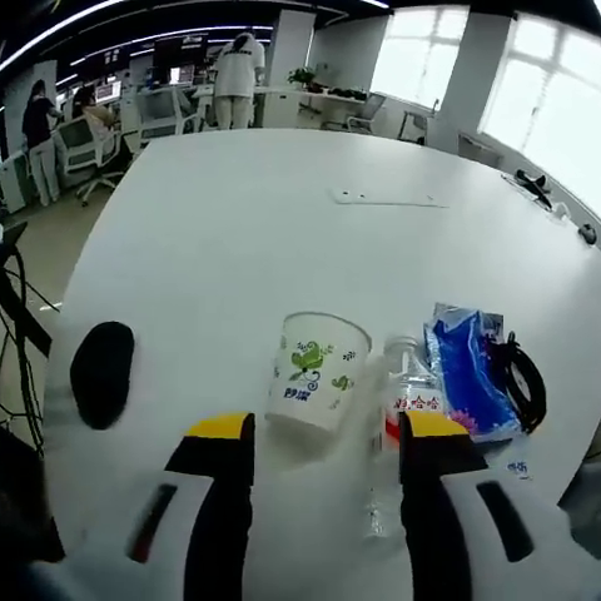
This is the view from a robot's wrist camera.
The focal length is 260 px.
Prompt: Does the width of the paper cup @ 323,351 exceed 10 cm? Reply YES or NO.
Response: NO

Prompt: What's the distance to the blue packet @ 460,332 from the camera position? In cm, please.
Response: 24.6

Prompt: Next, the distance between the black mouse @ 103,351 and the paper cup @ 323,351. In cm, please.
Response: 20.0

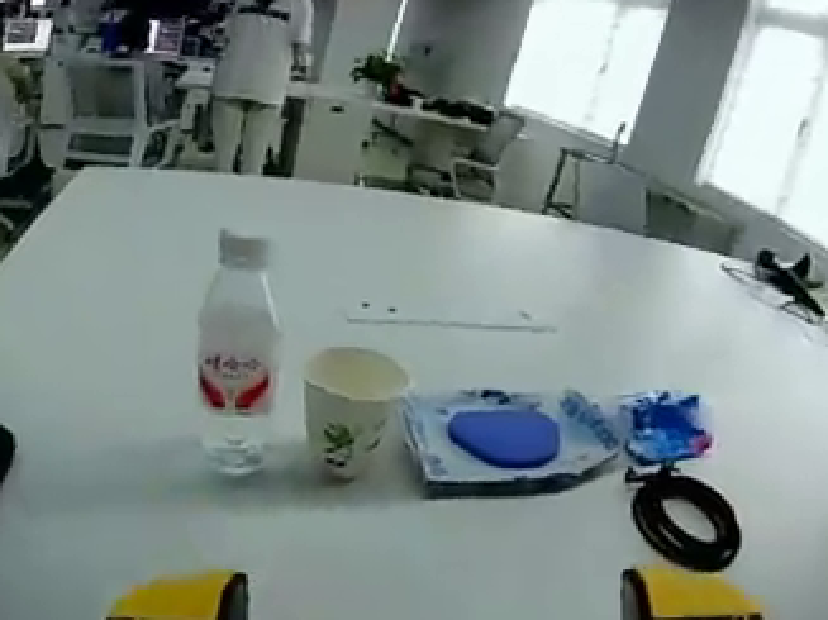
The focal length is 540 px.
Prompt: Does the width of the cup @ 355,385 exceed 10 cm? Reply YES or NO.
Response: NO

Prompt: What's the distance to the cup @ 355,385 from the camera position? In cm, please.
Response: 37.3

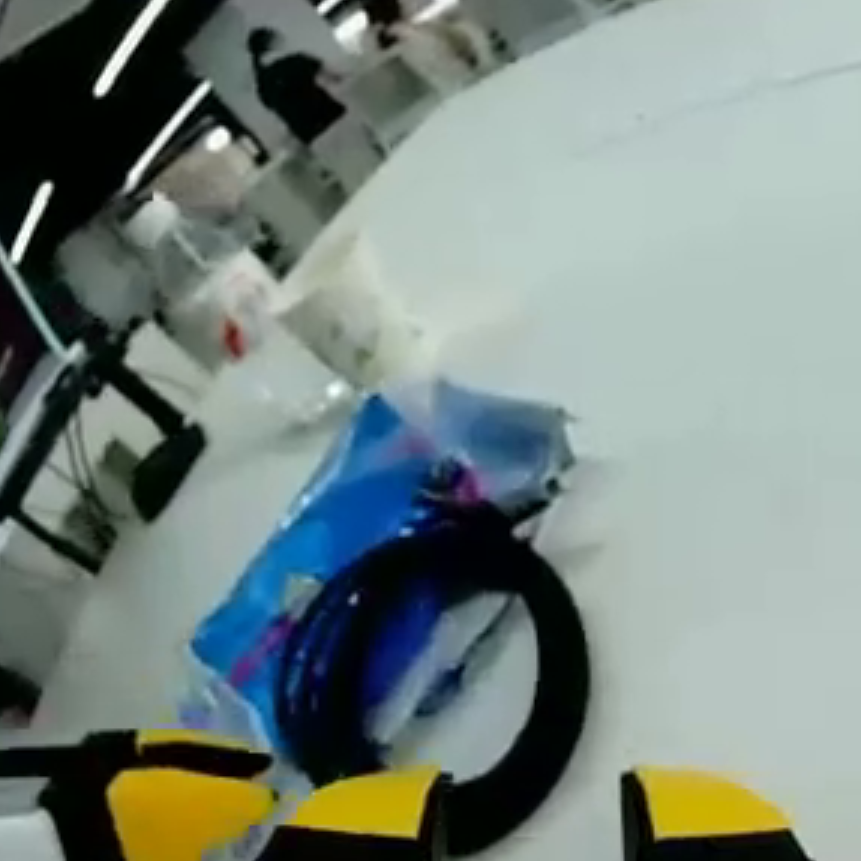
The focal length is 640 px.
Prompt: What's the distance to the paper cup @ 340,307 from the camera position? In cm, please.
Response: 30.1

